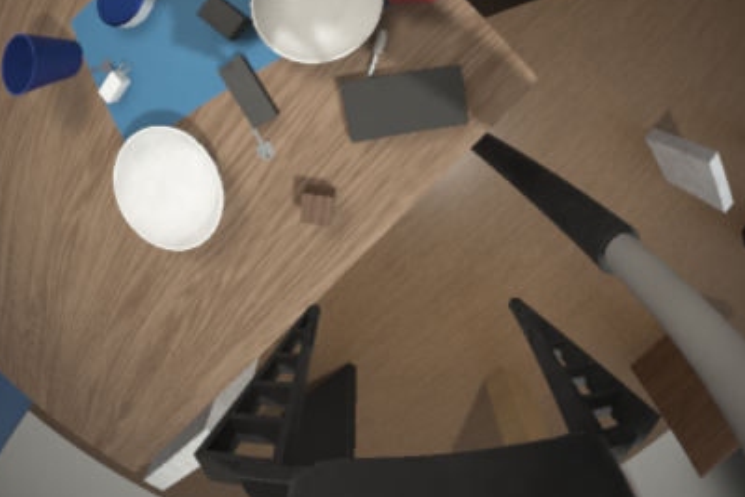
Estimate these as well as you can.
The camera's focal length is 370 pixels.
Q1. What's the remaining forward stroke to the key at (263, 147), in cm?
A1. The key at (263, 147): 31 cm.

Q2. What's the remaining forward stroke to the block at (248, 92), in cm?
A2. The block at (248, 92): 30 cm.

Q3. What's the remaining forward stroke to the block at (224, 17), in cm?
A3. The block at (224, 17): 28 cm.

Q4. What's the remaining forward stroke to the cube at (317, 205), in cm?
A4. The cube at (317, 205): 28 cm.

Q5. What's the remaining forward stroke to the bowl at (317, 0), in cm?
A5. The bowl at (317, 0): 31 cm.

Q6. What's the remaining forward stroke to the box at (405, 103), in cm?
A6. The box at (405, 103): 29 cm.

